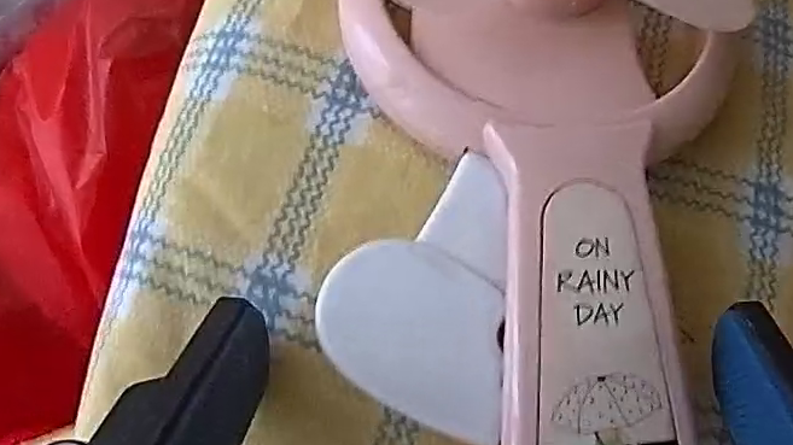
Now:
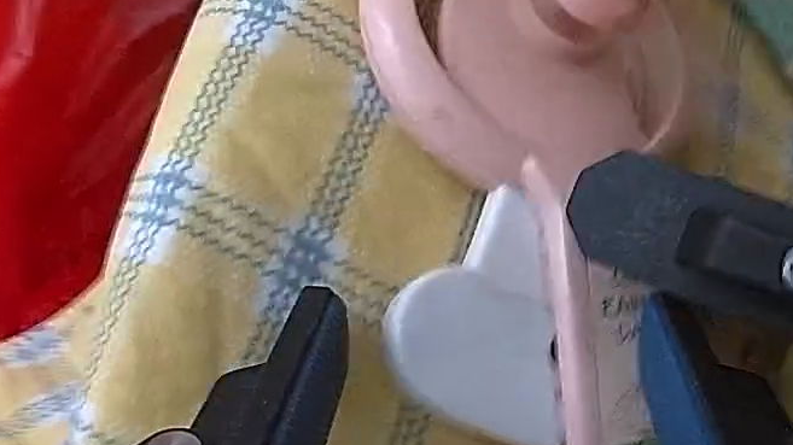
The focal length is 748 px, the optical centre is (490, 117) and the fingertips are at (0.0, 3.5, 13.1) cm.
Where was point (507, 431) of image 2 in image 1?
[466, 434]
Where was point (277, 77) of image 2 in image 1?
[230, 120]
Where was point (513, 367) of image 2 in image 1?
[454, 361]
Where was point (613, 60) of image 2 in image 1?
[615, 9]
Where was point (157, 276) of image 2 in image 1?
[124, 329]
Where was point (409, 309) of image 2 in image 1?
[328, 303]
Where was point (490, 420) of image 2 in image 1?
[448, 425]
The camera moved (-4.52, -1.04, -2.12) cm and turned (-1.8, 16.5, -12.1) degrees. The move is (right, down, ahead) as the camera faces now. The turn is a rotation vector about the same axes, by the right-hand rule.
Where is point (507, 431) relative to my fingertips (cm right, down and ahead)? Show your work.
Same point in image 1: (466, 434)
Lens distortion: large, but it mostly cancels out here
Without the rotation = (466, 434) rotated by (1.8, -16.5, 12.1) degrees = (176, 390)
Shift in x = 176 - 507 = -331 px
Pixels from centre = 176 - 490 = -314 px
Depth = (focal length × move right - pixels from centre × move ahead) / shift = (748 × (-4.52) - (-314) × (-2.12)) / (-331) = (-3380.96 - 665.68) / (-331) = -4046.64 / (-331) = 12.2 cm
Right of the camera ≈ 0.3 cm
Down from the camera ≈ 5.5 cm
Offset = (right, down, depth) - fingertips = (0.3, 5.5, 12.2) - (0.0, 3.5, 13.1) = (0.3, 2.0, -0.9) cm
Between the fingers? maybe
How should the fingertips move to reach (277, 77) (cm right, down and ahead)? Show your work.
Same point in image 1: (230, 120)
Lens distortion: small
Without the rotation = (230, 120) rotated by (1.8, -16.5, 12.1) degrees = (-37, 6)
Shift in x = -37 - 277 = -314 px
Pixels from centre = -37 - 490 = -527 px
Depth = (focal length × move right - pixels from centre × move ahead) / shift = (748 × (-4.52) - (-527) × (-2.12)) / (-314) = (-3380.96 - 1117.24) / (-314) = -4498.2 / (-314) = 14.3 cm
Right of the camera = (x - centre x) × depth / focal length = (277 - 490) × 14.3 / 748 = -4.1 cm
Down from the camera = (y - centre y) × depth / focal length = (77 - 117) × 14.3 / 748 = -0.8 cm
Offset = (right, down, depth) - fingertips = (-4.1, -0.8, 14.3) - (0.0, 3.5, 13.1) = (-4.1, -4.3, 1.2) cm
Between the fingers? no
